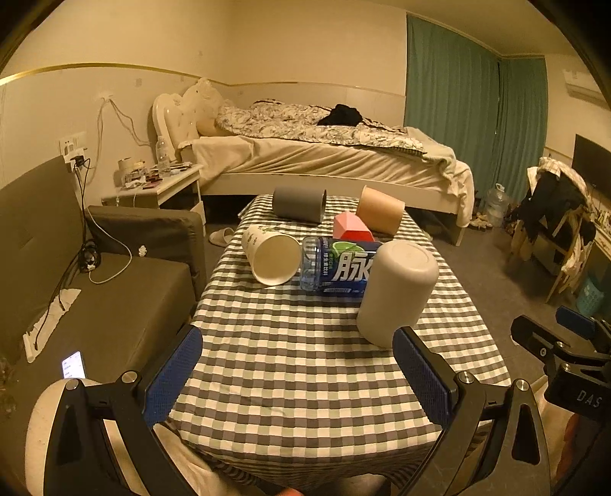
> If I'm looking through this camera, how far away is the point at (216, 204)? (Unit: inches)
65.0 inches
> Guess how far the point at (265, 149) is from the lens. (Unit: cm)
124.1 centimeters
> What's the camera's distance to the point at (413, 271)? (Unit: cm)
18.8 centimeters
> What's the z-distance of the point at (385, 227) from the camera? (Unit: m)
0.423 meters
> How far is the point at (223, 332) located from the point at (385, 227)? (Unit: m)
0.338 meters
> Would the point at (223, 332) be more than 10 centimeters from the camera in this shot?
yes
